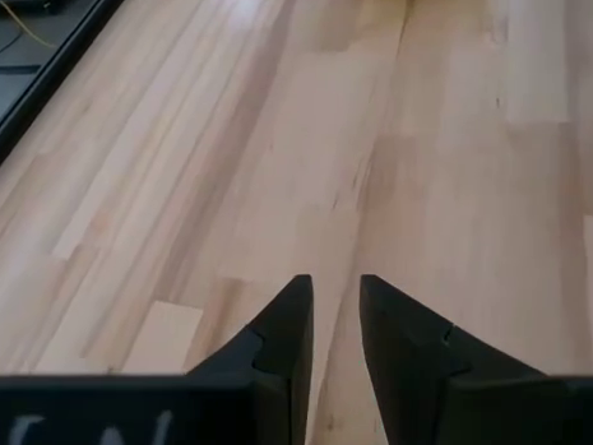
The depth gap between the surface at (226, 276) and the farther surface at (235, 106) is 97mm.
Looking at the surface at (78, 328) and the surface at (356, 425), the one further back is the surface at (78, 328).
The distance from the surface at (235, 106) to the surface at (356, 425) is 292mm.
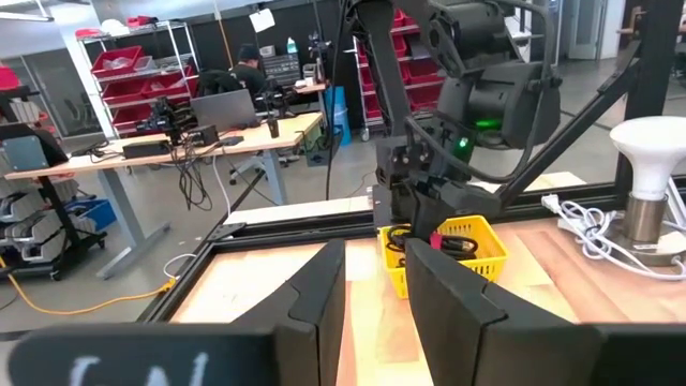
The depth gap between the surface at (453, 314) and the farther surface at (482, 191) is 280mm.
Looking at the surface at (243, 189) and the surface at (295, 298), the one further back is the surface at (243, 189).
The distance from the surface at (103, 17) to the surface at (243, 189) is 3389mm.
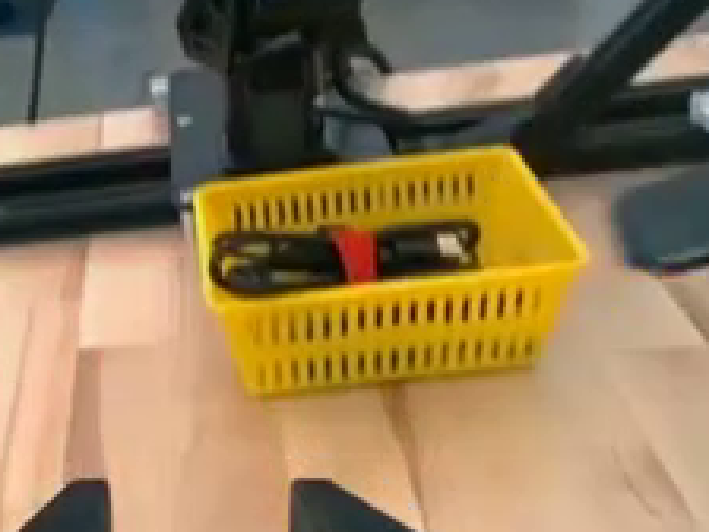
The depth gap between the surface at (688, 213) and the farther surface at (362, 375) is 164mm.
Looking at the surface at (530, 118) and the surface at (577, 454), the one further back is the surface at (530, 118).
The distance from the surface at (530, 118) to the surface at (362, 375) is 214mm.
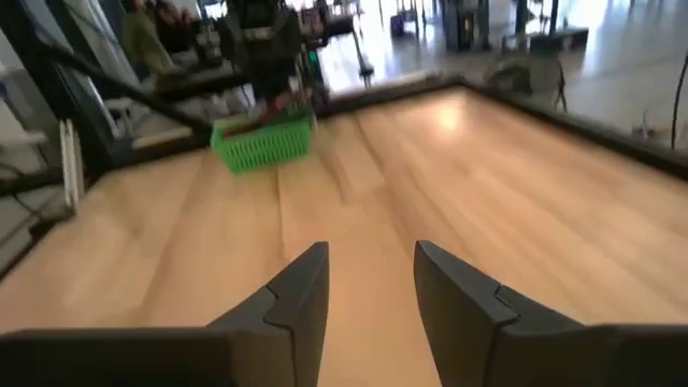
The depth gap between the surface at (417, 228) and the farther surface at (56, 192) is 265mm.
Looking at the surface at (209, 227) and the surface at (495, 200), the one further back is the surface at (209, 227).
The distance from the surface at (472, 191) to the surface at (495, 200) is 28mm.
